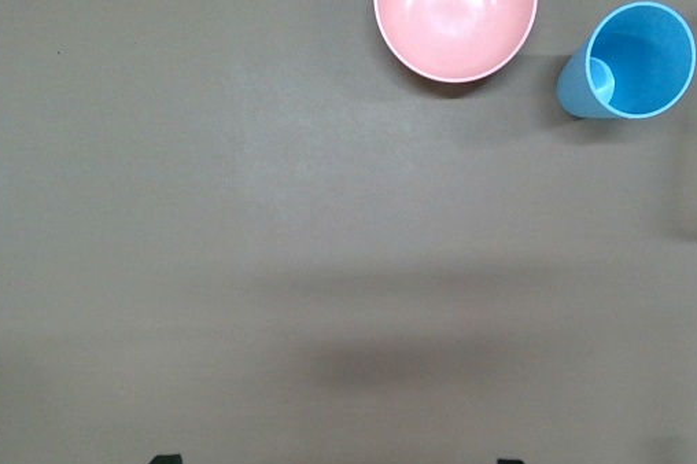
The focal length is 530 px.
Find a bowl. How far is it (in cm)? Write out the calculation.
Position in the image: (456, 6)
Opposite edges: (376, 13), (534, 13)
Size in pixels = 534 - 376 = 158 px
Real size: about 13.1 cm
Depth = focal length * real size / size in pixels = 530 * 13.1 / 158 = 43.9 cm
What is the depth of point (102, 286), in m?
0.522
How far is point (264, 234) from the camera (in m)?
0.515
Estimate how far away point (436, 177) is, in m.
0.509
